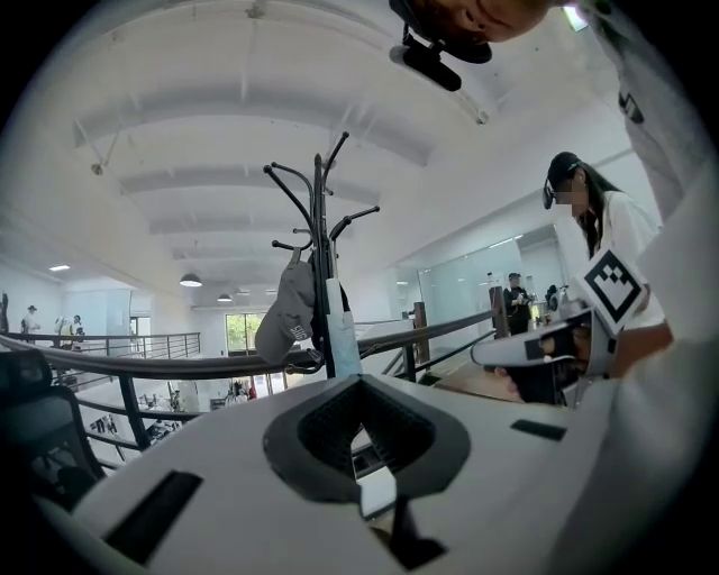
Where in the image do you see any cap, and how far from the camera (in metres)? x=287, y=317, 0.4 meters
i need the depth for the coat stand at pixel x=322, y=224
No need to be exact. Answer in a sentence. Seen from the camera, the coat stand at pixel x=322, y=224 lies at a depth of 0.5 meters.
